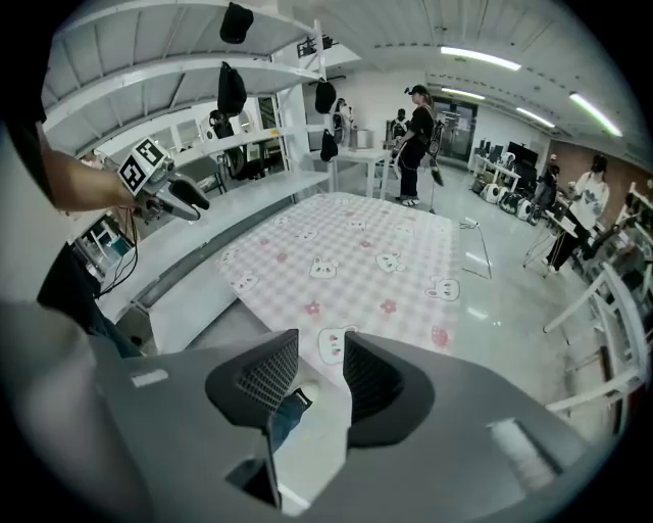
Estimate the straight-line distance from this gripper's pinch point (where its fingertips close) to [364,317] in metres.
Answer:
0.258

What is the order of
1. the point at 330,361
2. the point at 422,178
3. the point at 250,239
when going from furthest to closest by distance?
the point at 422,178 → the point at 250,239 → the point at 330,361

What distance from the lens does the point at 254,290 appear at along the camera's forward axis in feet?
1.365

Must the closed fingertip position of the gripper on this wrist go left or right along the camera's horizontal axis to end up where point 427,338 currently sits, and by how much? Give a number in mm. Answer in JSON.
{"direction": "right", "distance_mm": 215}

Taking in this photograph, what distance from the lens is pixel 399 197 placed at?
2.103 meters

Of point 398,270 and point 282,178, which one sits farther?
point 282,178

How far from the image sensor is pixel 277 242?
56.9cm

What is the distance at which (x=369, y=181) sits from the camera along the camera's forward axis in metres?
1.323

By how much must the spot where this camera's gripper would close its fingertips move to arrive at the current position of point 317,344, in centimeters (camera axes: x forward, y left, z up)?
(19.4, 1.2, -12.9)

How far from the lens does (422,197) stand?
2.173 metres

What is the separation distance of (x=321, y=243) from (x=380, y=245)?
0.198 meters

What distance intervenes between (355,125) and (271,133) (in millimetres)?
4124

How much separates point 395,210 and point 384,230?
6.73 inches

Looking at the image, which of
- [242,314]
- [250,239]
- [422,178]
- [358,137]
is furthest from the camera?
[358,137]

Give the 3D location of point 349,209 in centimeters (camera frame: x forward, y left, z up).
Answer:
(69.7, -10.3, 22.0)

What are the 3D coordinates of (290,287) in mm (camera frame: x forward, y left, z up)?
(416, 101, -82)

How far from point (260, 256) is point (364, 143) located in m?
4.536

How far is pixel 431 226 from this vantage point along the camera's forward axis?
53.5 centimetres

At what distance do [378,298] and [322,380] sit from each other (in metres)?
0.694

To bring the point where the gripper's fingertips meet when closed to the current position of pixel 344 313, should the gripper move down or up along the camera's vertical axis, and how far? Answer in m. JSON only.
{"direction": "down", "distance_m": 0.075}

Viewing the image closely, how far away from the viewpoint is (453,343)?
24.7 cm

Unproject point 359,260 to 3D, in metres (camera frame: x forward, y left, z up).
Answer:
(0.460, -0.098, -0.010)

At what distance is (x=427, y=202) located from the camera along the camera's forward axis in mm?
2051

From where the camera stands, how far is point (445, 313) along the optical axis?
29.8cm

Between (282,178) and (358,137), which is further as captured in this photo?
(358,137)

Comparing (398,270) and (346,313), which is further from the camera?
(398,270)

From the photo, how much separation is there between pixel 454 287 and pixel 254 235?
0.720 metres
